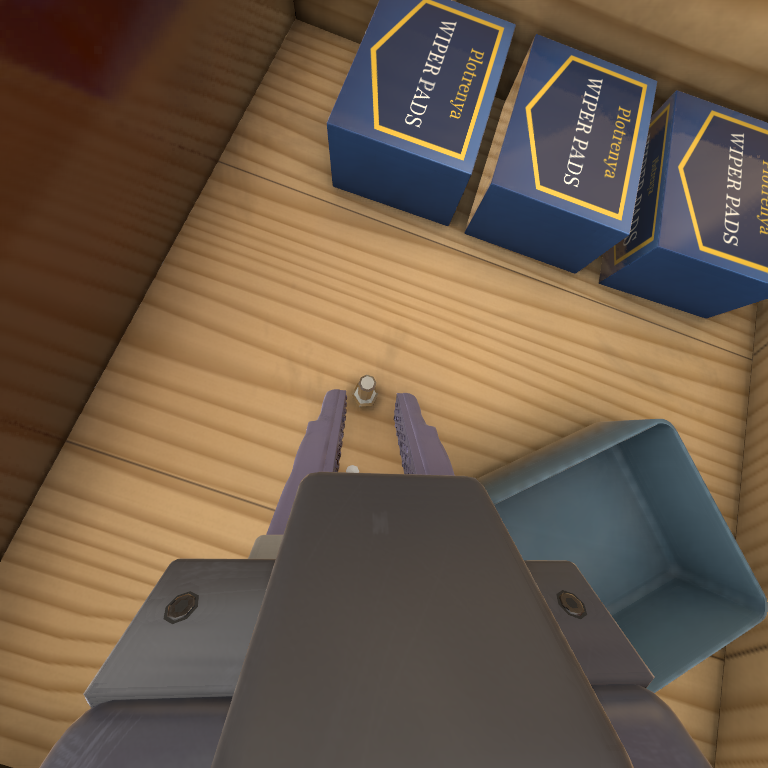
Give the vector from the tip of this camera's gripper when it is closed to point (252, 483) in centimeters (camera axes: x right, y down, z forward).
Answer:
(-8.0, 5.5, 2.6)

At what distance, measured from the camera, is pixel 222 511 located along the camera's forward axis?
0.624 feet

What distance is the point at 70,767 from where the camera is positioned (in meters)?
0.032

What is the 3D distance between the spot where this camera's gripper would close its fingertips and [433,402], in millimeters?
65

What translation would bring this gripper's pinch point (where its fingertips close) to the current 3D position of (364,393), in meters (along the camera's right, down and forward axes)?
(-0.004, -0.006, 0.002)

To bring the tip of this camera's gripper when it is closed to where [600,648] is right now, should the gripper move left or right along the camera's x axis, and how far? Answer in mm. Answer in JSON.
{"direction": "right", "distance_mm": 42}

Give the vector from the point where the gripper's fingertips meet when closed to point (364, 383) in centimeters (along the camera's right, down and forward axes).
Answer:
(-0.3, -1.2, -0.8)

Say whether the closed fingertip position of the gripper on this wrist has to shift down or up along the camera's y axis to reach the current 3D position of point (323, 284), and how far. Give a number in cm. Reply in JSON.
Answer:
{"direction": "up", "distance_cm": 8.8}

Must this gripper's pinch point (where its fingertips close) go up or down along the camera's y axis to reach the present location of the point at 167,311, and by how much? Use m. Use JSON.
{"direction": "up", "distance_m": 0.064}

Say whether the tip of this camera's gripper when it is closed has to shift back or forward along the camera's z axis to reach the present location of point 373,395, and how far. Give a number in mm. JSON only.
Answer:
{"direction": "forward", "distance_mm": 37}

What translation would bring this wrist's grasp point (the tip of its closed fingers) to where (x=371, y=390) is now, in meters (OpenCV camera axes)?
(0.001, -0.008, -0.007)

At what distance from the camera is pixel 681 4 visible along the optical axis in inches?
7.54

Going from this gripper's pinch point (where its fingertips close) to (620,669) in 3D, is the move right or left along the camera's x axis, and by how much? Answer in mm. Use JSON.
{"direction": "right", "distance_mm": 44}

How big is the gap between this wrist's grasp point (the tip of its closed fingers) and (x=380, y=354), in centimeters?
6.0

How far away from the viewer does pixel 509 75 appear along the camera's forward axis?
0.828 ft

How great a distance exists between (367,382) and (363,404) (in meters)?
0.046

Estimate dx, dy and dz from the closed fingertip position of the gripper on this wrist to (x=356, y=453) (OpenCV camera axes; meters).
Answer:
(-0.012, 0.037, 0.036)

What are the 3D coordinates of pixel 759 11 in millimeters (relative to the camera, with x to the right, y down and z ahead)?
(238, -236, 185)
